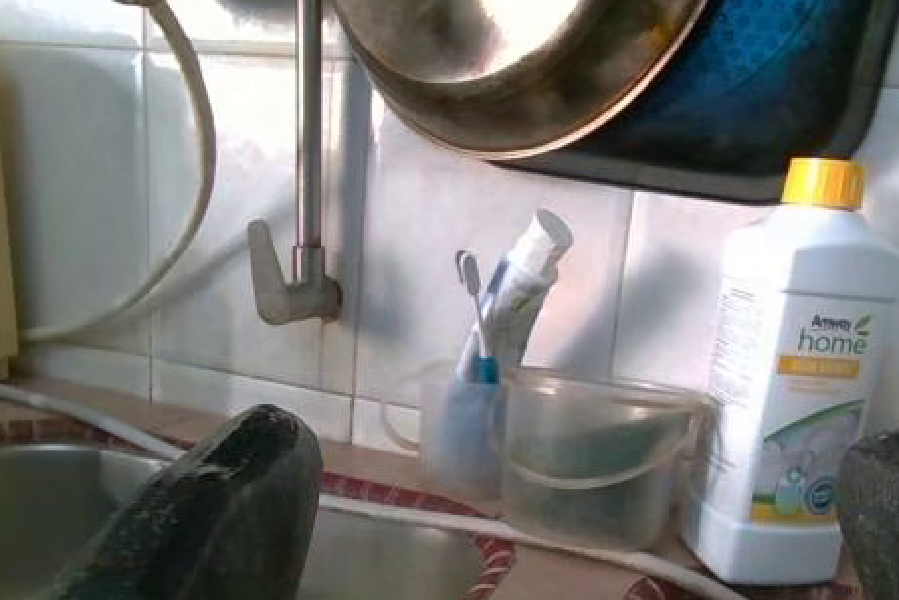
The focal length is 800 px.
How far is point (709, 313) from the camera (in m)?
0.51
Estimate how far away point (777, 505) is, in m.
0.42
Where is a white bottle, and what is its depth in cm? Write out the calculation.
Location: (812, 280)
Edges: (765, 583), (828, 160)
Size in pixels = √((828 − 765)² + (583 − 160)²) = 428 px
Physical size ≈ 22.7 cm
Depth = focal length × physical size / size in pixels = 800 × 22.7 / 428 = 42.4 cm
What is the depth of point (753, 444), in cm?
41.7
